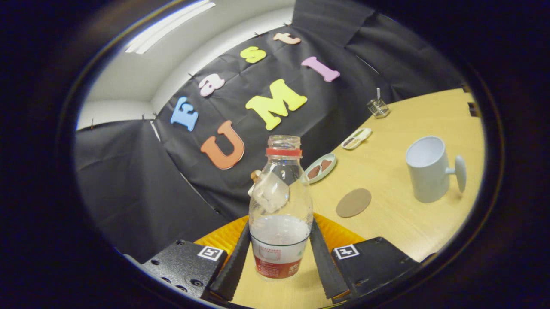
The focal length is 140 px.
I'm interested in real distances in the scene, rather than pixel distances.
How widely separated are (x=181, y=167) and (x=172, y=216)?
441mm

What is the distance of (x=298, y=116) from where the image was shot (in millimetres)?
835

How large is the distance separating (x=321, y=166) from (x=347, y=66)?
946 mm

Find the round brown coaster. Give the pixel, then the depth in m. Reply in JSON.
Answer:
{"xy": [353, 202], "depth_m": 0.288}

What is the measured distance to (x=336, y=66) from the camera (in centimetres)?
77.1

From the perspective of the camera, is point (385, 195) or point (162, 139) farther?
point (162, 139)

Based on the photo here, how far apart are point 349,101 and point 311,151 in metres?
0.481

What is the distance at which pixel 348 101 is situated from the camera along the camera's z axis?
788mm

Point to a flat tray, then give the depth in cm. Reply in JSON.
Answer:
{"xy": [356, 138], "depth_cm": 58.5}

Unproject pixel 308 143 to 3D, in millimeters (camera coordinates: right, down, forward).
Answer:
(177, -116, 834)

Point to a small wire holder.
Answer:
(378, 107)

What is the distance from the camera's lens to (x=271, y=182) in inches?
3.94

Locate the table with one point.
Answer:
[399, 231]

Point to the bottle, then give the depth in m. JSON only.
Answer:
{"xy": [280, 206], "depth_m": 0.095}

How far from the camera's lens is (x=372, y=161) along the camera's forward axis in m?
0.375

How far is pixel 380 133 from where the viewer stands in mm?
481

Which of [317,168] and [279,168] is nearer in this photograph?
[279,168]

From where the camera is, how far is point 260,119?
34.29 inches

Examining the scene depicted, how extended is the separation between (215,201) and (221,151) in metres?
0.435

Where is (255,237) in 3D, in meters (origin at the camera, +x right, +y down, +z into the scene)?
(-0.019, 0.073, 0.097)

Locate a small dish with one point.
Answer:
(320, 168)

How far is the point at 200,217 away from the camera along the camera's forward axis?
0.772m

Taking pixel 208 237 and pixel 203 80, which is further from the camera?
pixel 203 80
